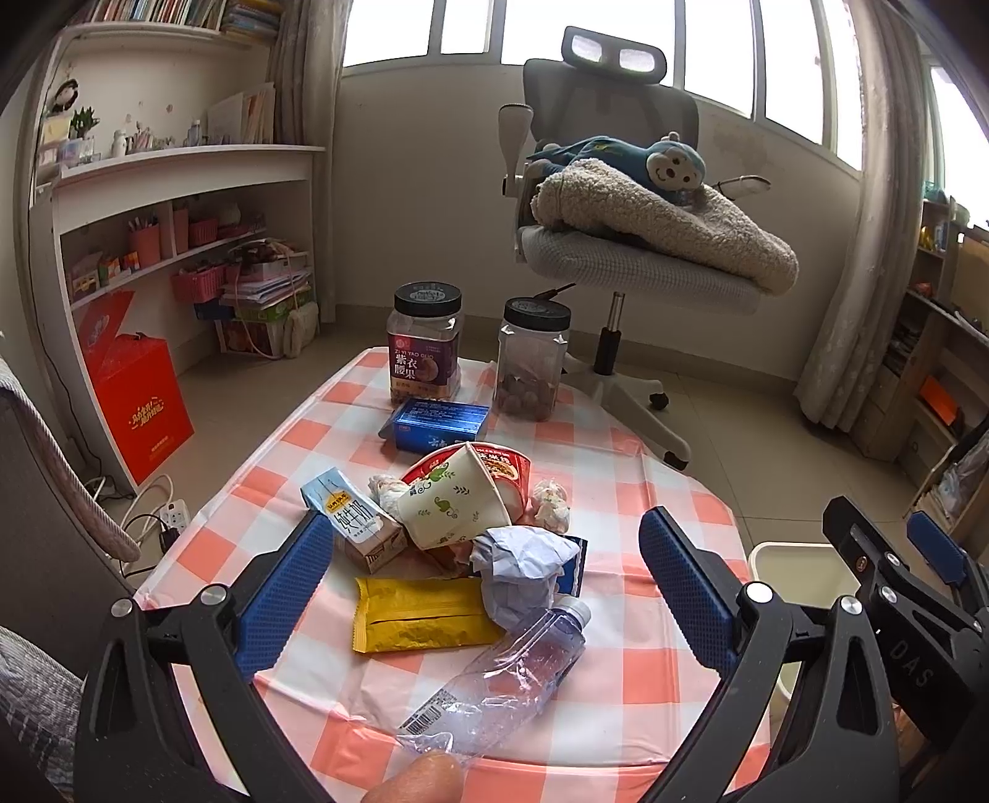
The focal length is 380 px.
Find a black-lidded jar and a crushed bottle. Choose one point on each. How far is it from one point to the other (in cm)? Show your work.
Black-lidded jar: pixel (425, 346), depth: about 50.4 cm
Crushed bottle: pixel (504, 677), depth: about 23.5 cm
Offset in the image plane: about 30.1 cm
Depth offset = 50.4 - 23.5 = 26.9 cm
Distance = sqrt(offset in the image plane^2 + depth offset^2) = sqrt(30.1^2 + 26.9^2) = 40.4 cm
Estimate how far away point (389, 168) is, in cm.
115.6
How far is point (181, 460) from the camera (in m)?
0.747
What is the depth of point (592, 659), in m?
0.265
